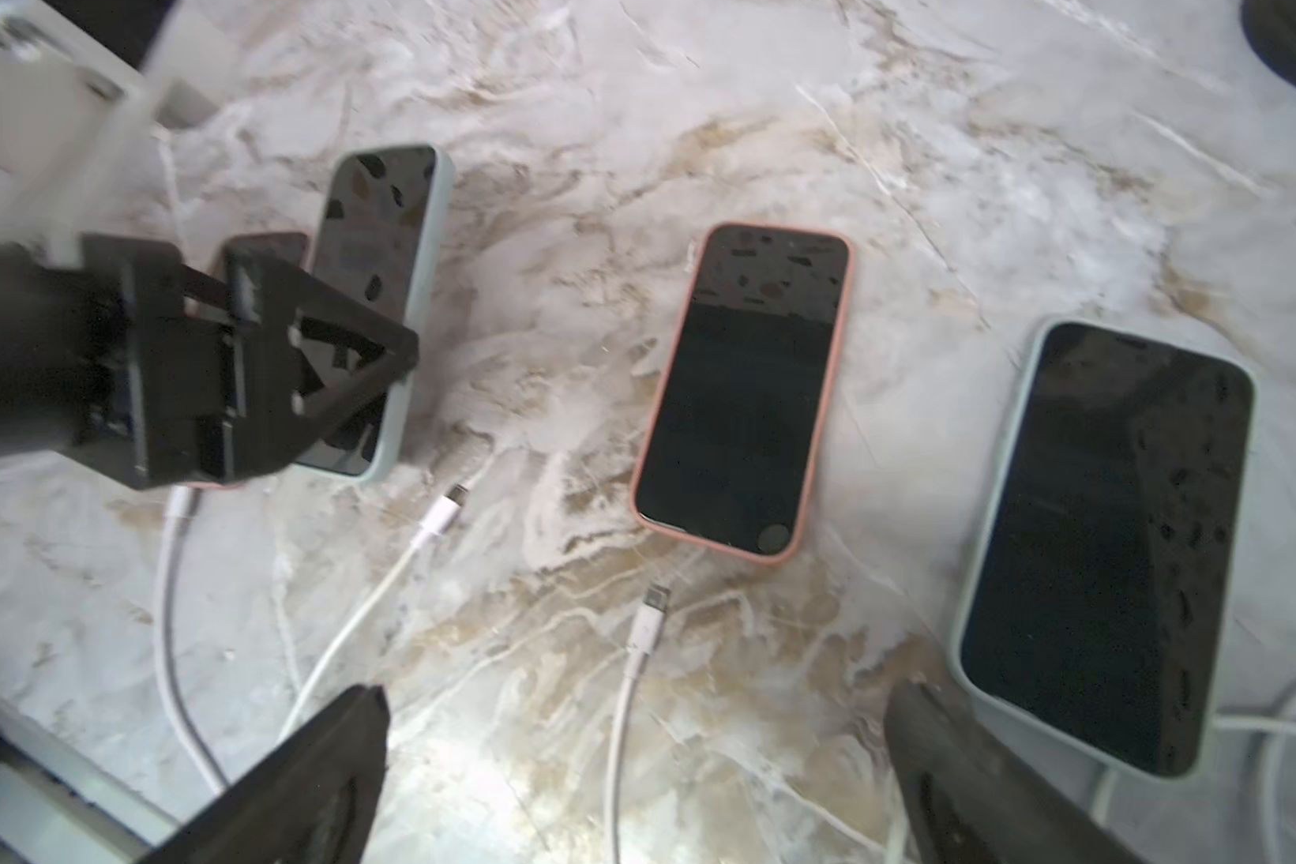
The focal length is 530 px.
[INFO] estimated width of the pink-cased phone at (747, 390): 2.9 in
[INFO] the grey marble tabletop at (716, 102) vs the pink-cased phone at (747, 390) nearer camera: The pink-cased phone
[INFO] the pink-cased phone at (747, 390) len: 5.8 in
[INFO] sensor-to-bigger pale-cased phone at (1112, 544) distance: 7.5 in
